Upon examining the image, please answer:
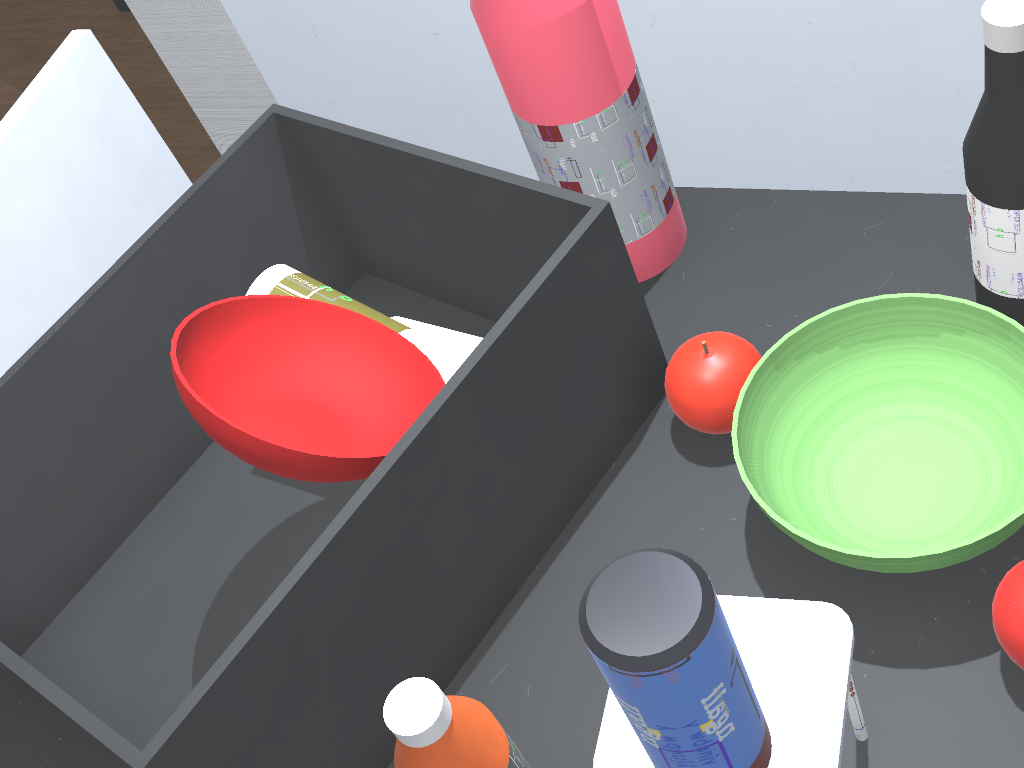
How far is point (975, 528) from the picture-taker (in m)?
0.768

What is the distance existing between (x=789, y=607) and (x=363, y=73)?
766mm

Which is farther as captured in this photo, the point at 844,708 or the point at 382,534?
the point at 382,534

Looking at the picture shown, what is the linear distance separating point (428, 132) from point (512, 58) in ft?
1.468

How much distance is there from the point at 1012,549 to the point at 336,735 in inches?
15.39

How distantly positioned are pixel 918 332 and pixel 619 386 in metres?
0.185

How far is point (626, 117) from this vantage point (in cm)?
88.5

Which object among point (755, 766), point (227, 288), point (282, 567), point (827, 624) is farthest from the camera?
point (227, 288)

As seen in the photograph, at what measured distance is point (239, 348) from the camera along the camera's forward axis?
83.1 centimetres

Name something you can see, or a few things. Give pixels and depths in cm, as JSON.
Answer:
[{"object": "can", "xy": [673, 662], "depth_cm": 49.8}]

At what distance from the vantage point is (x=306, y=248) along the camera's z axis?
1024 mm

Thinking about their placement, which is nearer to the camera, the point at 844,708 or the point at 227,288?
the point at 844,708

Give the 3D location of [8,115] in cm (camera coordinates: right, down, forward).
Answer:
(-40.7, -21.7, 110.1)

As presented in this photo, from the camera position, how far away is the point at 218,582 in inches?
36.46

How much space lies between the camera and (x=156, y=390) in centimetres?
95.7

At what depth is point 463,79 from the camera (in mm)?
1207

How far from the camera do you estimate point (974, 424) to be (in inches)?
31.94

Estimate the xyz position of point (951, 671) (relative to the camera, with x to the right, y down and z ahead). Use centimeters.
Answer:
(23.6, 15.4, 73.0)
